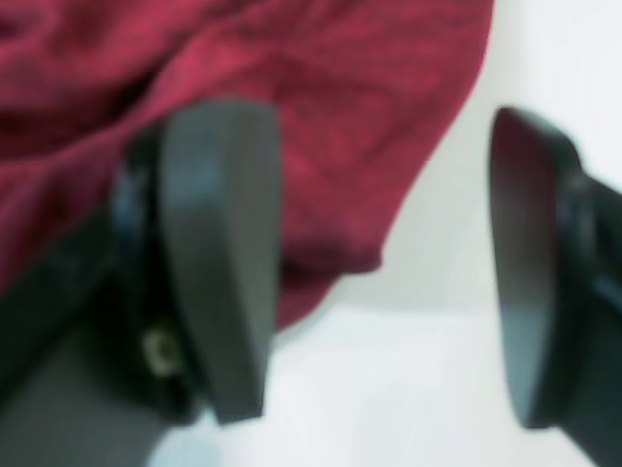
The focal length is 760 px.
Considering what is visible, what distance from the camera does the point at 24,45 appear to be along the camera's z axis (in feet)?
0.60

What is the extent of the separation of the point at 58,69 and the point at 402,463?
118 mm

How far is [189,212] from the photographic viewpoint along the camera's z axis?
0.09m

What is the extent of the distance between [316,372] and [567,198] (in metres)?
0.09

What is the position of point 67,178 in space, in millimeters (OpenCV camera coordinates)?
(-53, -12, 174)

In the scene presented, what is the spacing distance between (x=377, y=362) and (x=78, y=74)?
0.10 m

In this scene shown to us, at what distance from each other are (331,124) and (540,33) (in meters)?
0.07

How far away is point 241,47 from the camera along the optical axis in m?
0.19

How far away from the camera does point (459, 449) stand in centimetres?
16.3

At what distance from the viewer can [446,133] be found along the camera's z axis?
19.0 cm

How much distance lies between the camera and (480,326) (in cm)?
17.3

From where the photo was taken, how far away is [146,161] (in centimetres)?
9.0

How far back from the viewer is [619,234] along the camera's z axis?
81 mm

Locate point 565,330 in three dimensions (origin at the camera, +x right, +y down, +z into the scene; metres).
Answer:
(0.029, 0.011, 0.084)

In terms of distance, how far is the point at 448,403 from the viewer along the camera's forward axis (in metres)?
0.17

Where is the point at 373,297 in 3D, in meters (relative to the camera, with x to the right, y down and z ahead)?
(0.015, 0.015, 0.174)

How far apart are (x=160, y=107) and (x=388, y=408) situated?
0.09 meters
